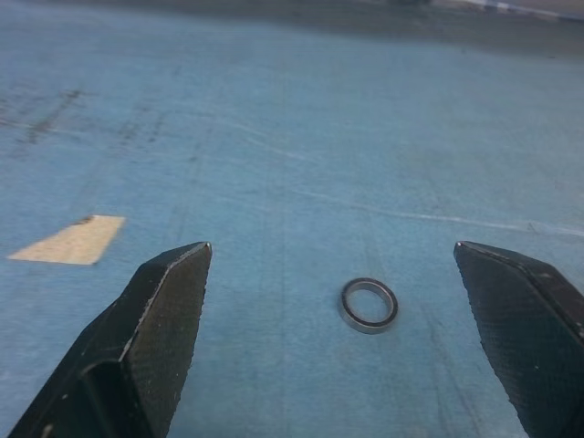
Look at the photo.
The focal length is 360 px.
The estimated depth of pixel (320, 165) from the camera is 19.9 cm.
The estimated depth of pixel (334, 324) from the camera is 13.0 cm.
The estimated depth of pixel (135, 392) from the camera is 6.1 cm.
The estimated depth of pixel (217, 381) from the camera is 11.1 cm.
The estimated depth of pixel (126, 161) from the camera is 18.6 cm.
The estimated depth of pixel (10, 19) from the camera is 31.7 cm.
